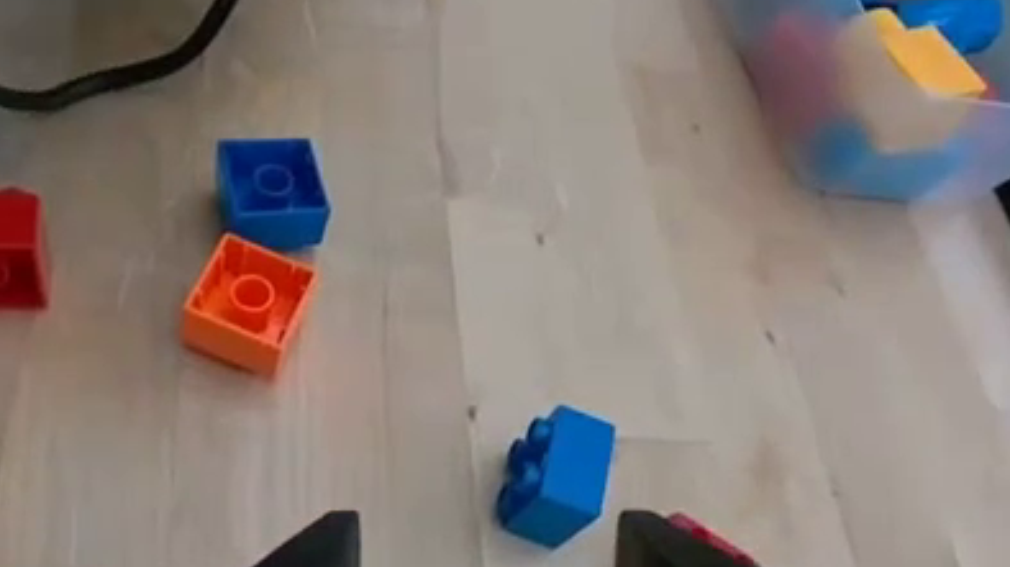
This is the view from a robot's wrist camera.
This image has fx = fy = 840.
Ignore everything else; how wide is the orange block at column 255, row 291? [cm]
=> 3.3 cm.
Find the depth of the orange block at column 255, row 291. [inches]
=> 10.1 in.
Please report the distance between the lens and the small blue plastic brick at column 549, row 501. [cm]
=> 23.8 cm.
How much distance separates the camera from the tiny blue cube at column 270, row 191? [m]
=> 0.276 m.
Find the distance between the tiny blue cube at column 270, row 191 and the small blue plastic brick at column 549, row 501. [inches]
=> 5.4 in.
